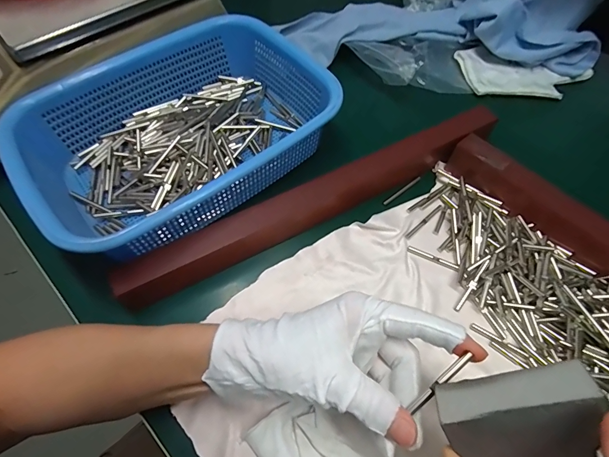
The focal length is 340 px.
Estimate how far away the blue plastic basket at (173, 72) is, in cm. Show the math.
Endpoints: (24, 209), (333, 74)
Physical size: about 33.7 cm
Size in pixels = sqrt((333 - 24)^2 + (209 - 74)^2) = 337 px
Distance from the camera = focal length * physical size / size in pixels = 340 * 33.7 / 337 = 34.0 cm
